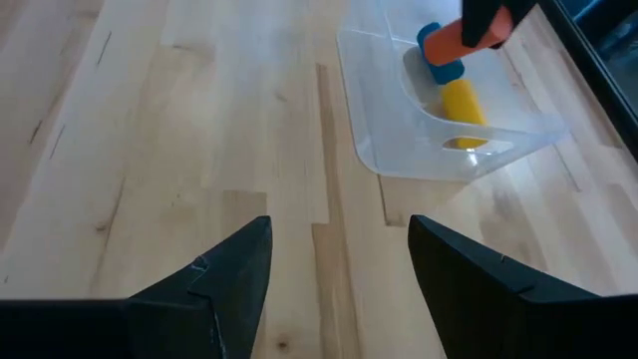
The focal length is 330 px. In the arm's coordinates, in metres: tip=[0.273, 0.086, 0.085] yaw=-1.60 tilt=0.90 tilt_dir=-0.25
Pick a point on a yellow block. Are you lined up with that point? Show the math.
Yellow block: pixel (462, 105)
Where the gripper would land if lowered vertically: (290, 291)
Gap right in the picture ≈ 0.148 m
Gap up in the picture ≈ 0.167 m
Picture right, in the arm's axes = (cos(yaw), sin(yaw)) = (cos(-1.60), sin(-1.60)) = (-0.029, -1.000)
Picture up, in the arm's axes = (-sin(yaw), cos(yaw)) = (1.000, -0.029)
Move = gap right × picture right + gap up × picture up = 0.148 × (-0.029, -1.000) + 0.167 × (1.000, -0.029) = (0.163, -0.153) m
Target = tip + move = (0.273, 0.086) + (0.163, -0.153) = (0.436, -0.067) m
Length of the move = √(0.163² + (-0.153)²) = 0.224 m
Lined up (within 0.02 m)? 0.224 ≥ 0.02, so no
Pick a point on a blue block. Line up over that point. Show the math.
Blue block: pixel (446, 73)
Where the gripper would land if lowered vertically: (290, 291)
Gap right in the picture ≈ 0.144 m
Gap up in the picture ≈ 0.211 m
Picture right, in the arm's axes = (cos(yaw), sin(yaw)) = (cos(-1.60), sin(-1.60)) = (-0.029, -1.000)
Picture up, in the arm's axes = (-sin(yaw), cos(yaw)) = (1.000, -0.029)
Move = gap right × picture right + gap up × picture up = 0.144 × (-0.029, -1.000) + 0.211 × (1.000, -0.029) = (0.207, -0.150) m
Target = tip + move = (0.273, 0.086) + (0.207, -0.150) = (0.480, -0.064) m
Length of the move = √(0.207² + (-0.150)²) = 0.256 m
Lined up before the move (within 0.02 m)? 0.256 ≥ 0.02, so no
